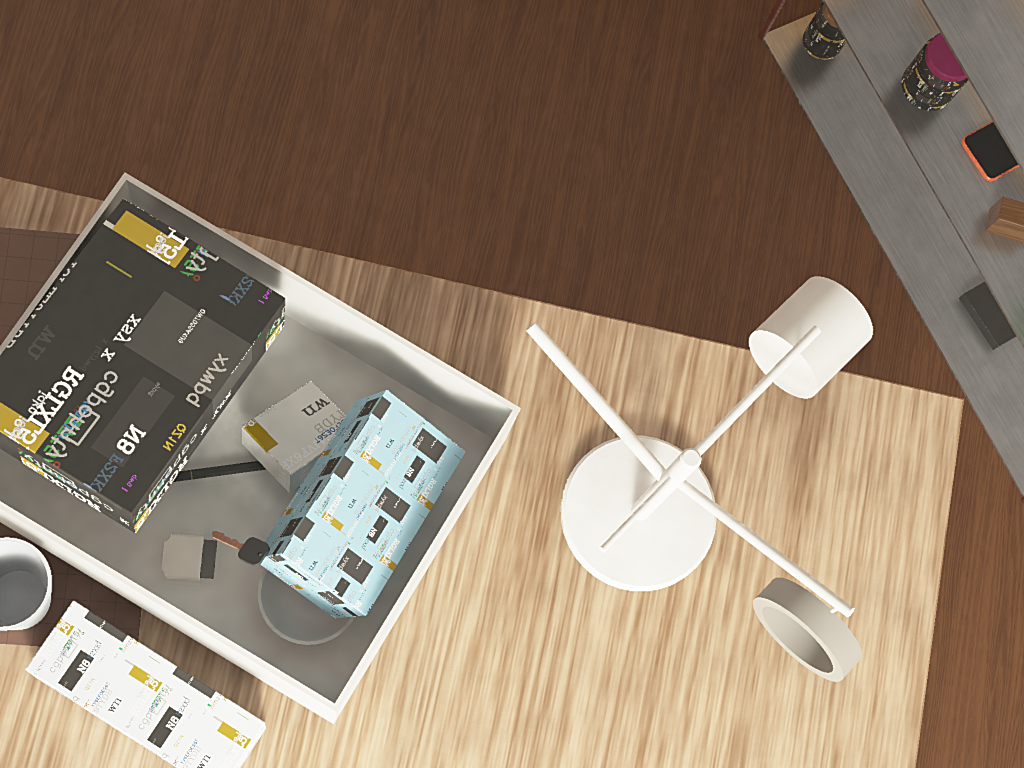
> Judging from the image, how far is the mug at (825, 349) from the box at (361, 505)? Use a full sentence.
The distance of the mug at (825, 349) from the box at (361, 505) is about 1.4 feet.
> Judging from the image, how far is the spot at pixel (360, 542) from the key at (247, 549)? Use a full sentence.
The distance of the spot at pixel (360, 542) from the key at (247, 549) is about 0.3 feet.
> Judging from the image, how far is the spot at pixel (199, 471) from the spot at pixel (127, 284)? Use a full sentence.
The distance of the spot at pixel (199, 471) from the spot at pixel (127, 284) is about 0.6 feet.
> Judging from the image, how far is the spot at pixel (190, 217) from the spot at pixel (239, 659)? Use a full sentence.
The distance of the spot at pixel (190, 217) from the spot at pixel (239, 659) is about 1.3 feet.
